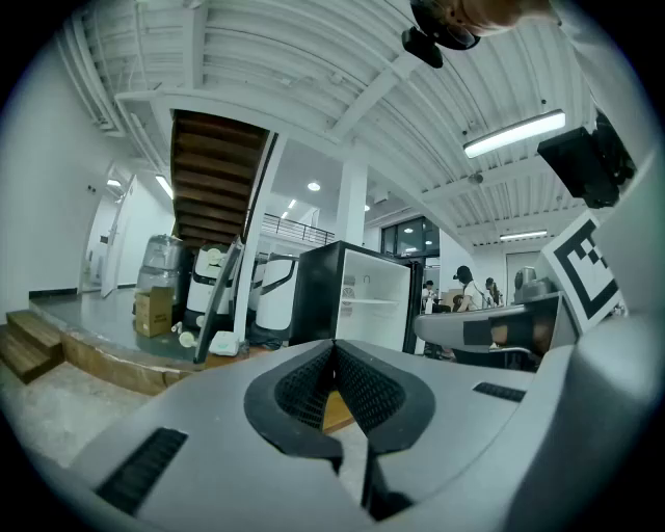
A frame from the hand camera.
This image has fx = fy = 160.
[INFO] depth to point <417, 136> (centimetres): 206
[INFO] more distant of point <313, 138> / point <372, 334>: point <313, 138>
[INFO] point <422, 171> depth (centimetres): 290
[INFO] point <384, 178> camera range (centimetres): 281
[INFO] sensor-to-point <346, 189> distance (centimetres): 224
[INFO] 3D distance between point <422, 171> and point <346, 189> (centimetres): 209
[INFO] estimated depth of point <392, 166> (centimetres): 285
[INFO] Euclidean point <384, 178>–point <313, 138> (centimetres): 157
